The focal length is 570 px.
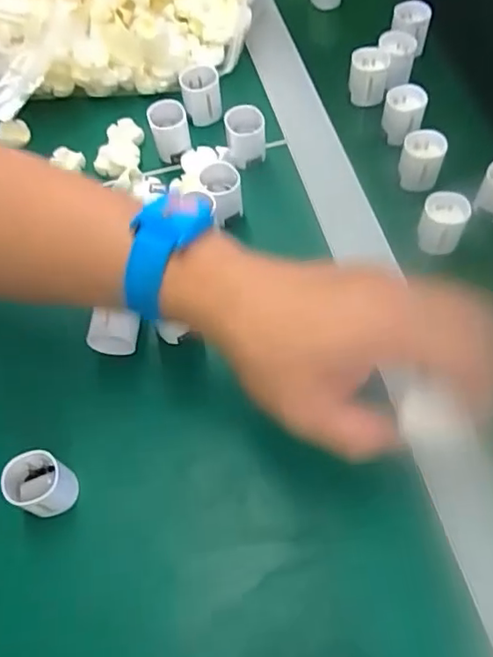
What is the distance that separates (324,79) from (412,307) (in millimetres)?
453

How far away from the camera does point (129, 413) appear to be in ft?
1.22

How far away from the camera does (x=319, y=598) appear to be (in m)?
0.30

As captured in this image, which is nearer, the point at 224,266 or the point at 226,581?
the point at 224,266

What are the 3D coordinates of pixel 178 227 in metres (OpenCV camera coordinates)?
(-0.032, -0.047, 0.266)

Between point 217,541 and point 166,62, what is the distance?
37.4 cm

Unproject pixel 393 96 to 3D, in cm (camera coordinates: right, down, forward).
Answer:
(11.6, -18.3, 45.1)

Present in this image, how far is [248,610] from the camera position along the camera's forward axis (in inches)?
11.72

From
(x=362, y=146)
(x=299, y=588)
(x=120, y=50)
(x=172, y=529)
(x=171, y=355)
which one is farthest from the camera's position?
(x=362, y=146)

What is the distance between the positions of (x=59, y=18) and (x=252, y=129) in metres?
0.18

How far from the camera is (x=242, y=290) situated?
26.1 centimetres

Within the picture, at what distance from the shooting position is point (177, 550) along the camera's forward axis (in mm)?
325

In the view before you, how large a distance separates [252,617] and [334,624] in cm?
4.3

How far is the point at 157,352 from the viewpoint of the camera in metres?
0.38

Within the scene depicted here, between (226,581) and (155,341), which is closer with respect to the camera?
(226,581)

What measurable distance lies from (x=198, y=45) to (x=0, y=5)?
0.16 meters

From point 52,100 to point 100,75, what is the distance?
1.92 inches

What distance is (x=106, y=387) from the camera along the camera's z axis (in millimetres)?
376

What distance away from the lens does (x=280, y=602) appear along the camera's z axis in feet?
0.98

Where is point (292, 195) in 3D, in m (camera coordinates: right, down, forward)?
(0.039, -0.114, 0.487)

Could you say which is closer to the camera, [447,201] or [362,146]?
[447,201]

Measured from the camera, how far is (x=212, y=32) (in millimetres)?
478

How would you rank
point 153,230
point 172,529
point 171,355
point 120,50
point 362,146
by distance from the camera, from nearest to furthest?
point 153,230
point 172,529
point 171,355
point 120,50
point 362,146
